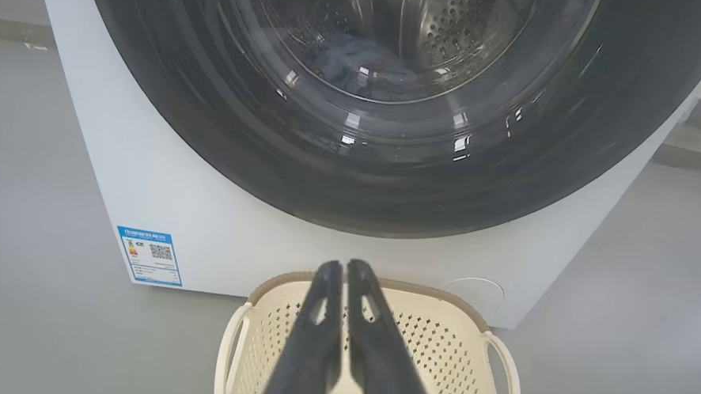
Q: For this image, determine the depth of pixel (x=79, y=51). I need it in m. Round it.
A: roughly 0.33 metres
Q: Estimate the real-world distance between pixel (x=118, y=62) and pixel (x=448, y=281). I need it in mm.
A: roughly 440 millimetres
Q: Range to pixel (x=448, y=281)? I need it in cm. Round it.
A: roughly 51 centimetres
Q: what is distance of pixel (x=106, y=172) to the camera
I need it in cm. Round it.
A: roughly 41 centimetres
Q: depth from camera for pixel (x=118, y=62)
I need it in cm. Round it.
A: roughly 33 centimetres
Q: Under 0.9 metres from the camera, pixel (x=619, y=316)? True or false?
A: true
